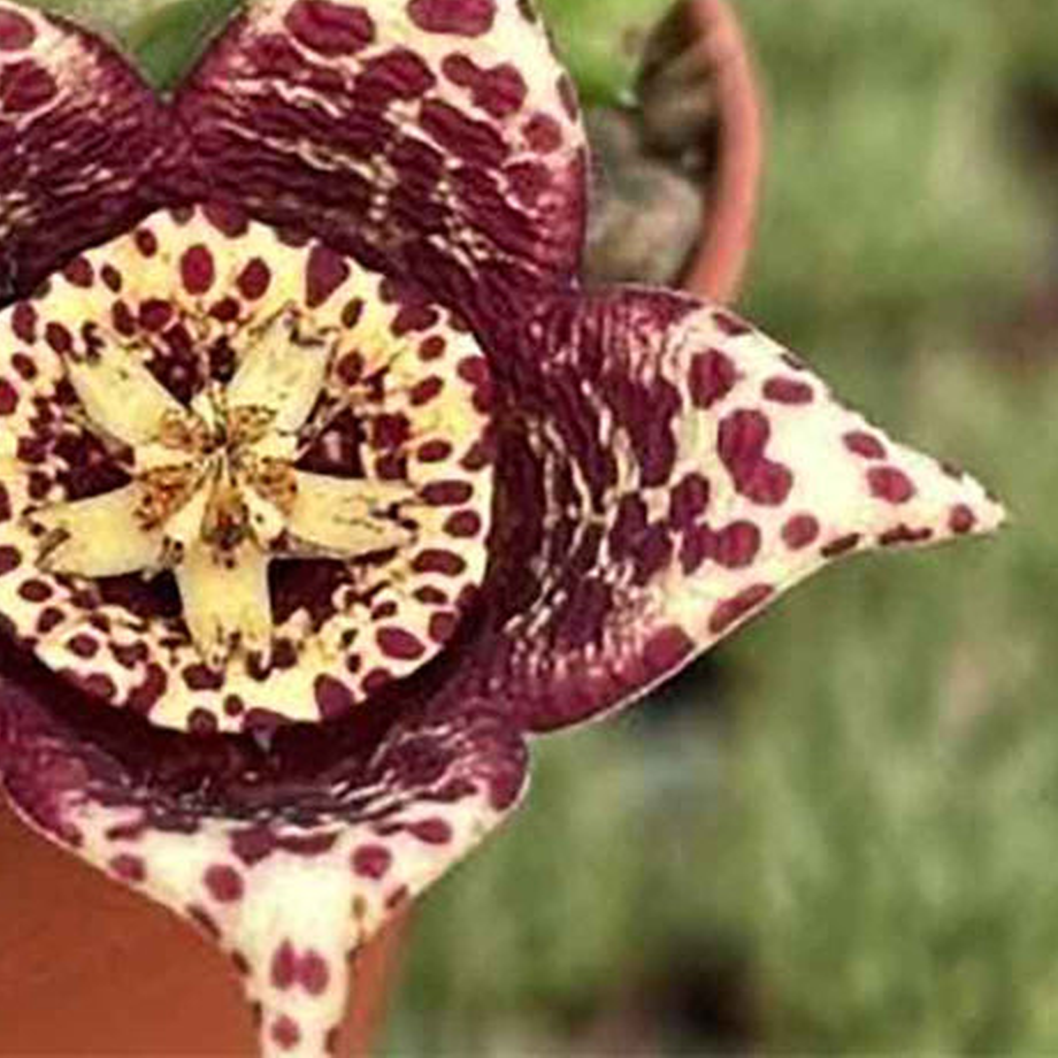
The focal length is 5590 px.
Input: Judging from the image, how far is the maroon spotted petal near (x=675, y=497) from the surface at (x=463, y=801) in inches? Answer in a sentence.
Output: The segment joining the maroon spotted petal near (x=675, y=497) and the surface at (x=463, y=801) has a length of 0.9 in.
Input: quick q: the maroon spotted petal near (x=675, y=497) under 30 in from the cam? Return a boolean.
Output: true
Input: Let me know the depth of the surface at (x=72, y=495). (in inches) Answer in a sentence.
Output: The surface at (x=72, y=495) has a depth from the camera of 12.1 in.
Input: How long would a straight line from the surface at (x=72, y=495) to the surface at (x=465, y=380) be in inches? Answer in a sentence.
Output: The estimated distance from the surface at (x=465, y=380) to the surface at (x=72, y=495) is 0.9 in.
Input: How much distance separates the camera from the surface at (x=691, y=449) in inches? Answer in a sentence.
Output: The image puts the surface at (x=691, y=449) at a depth of 11.8 in.
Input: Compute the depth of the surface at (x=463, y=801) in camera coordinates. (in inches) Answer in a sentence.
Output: In camera coordinates, the surface at (x=463, y=801) has a depth of 11.3 in.
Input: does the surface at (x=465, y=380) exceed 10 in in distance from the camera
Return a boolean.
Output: true
